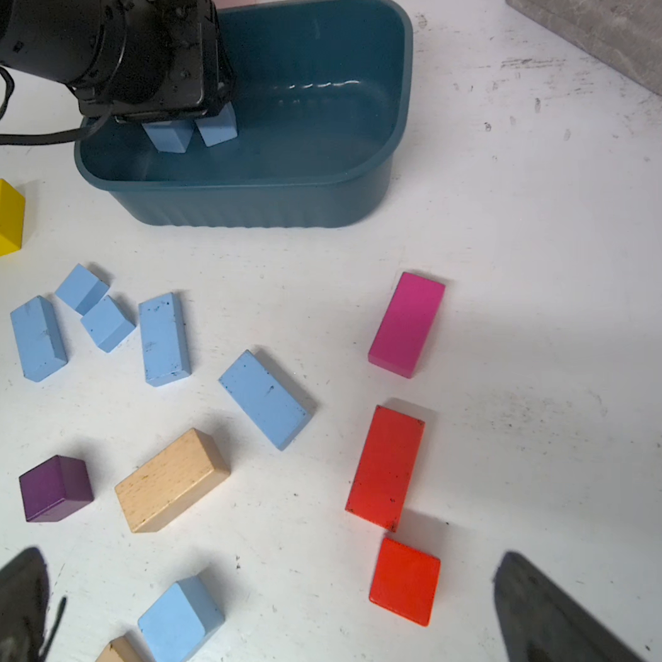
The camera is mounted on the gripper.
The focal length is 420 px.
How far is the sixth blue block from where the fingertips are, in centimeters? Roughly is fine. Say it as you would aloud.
Seventeen centimetres
